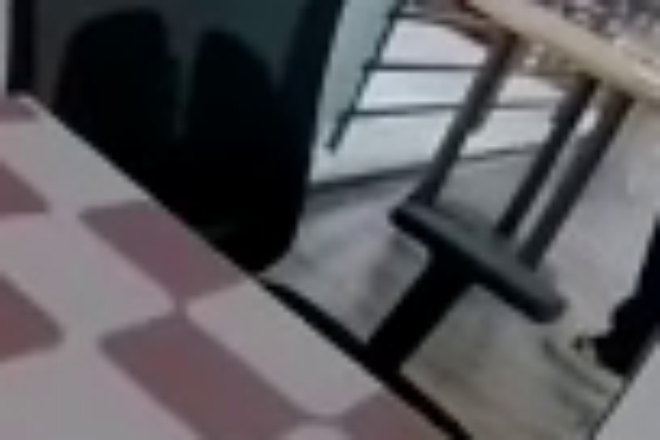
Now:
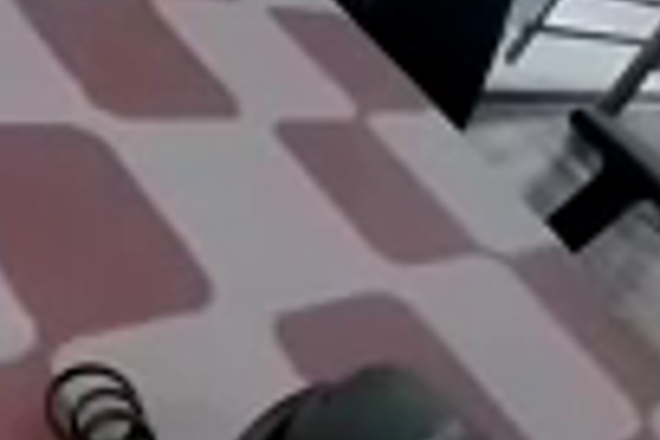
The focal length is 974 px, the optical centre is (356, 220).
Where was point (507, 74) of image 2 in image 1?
[331, 164]
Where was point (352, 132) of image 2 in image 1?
[173, 327]
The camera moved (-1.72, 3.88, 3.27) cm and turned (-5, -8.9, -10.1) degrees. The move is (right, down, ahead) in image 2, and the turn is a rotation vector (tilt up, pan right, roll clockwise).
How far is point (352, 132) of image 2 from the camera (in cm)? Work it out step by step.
Match in image 1: (173, 327)
Lens distortion: small
With the camera's turn undone = (173, 327) rotated by (5, 8.9, 10.1) degrees = (318, 221)
Disparity in y = 221 - 132 = 89 px
Pixels from centre = 221 - 220 = 1 px
Depth = (focal length * move down - pixels from centre * move ahead) / disparity = (974 * 3.88 - 1 * 3.27) / 89 = (3779.12 - 3.27) / 89 = 3775.85 / 89 = 42.4 cm
